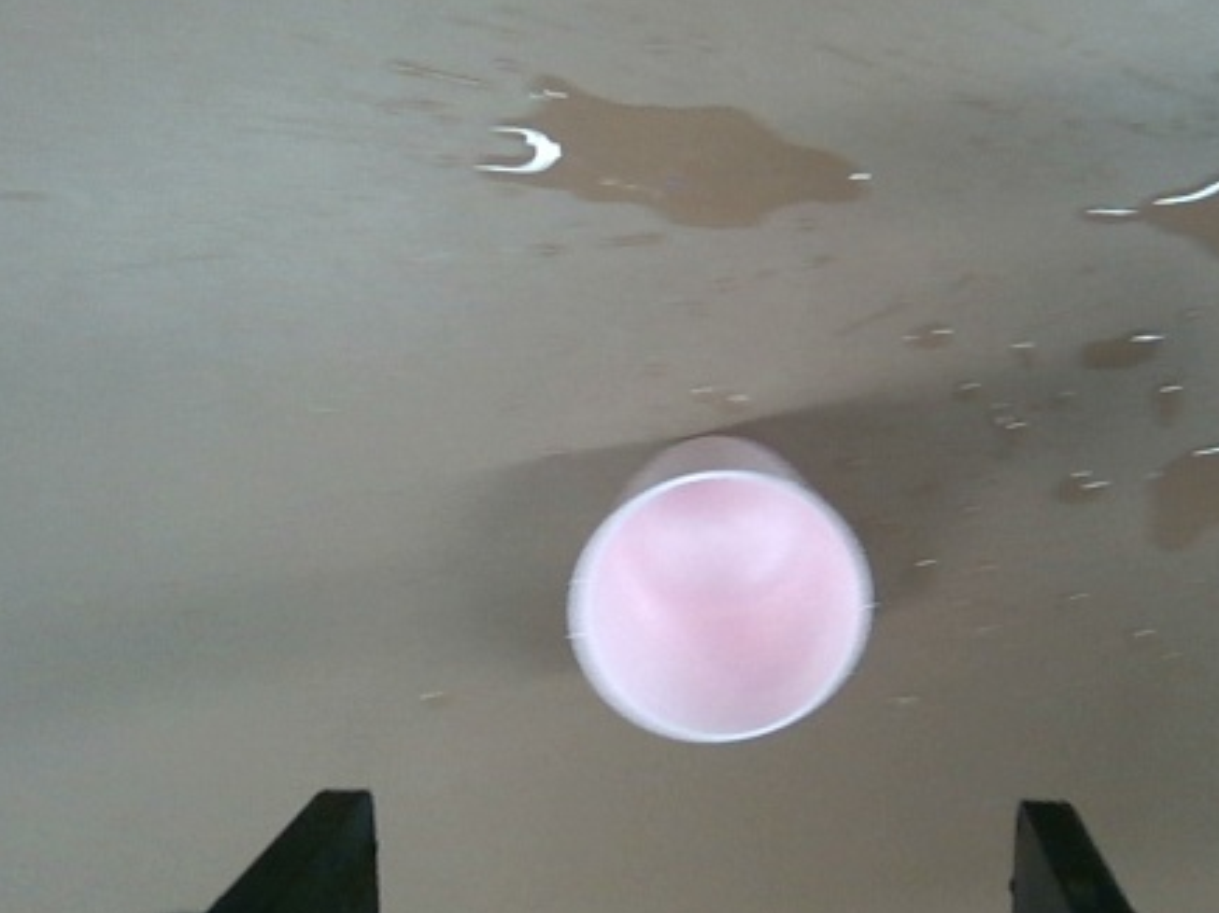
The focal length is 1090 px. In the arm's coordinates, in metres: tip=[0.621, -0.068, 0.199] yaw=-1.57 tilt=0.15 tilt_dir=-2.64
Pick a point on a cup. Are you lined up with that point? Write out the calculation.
Cup: pixel (721, 592)
Where the gripper would land: (690, 506)
Offset right in the image ≈ 0.010 m
Offset up in the image ≈ -0.030 m
Image right, in the arm's axes = (cos(yaw), sin(yaw)) = (cos(-1.57), sin(-1.57)) = (0.001, -1.000)
Image up, in the arm's axes = (-sin(yaw), cos(yaw)) = (1.000, 0.001)
Move = offset right × image right + offset up × image up = 0.010 × (0.001, -1.000) + (-0.030) × (1.000, 0.001) = (-0.030, -0.010) m
Target = tip + move = (0.621, -0.068) + (-0.030, -0.010) = (0.591, -0.078) m
Length of the move = √((-0.030)² + (-0.010)²) = 0.032 m
Lined up (within 0.02 m)? 0.032 ≥ 0.02, so no
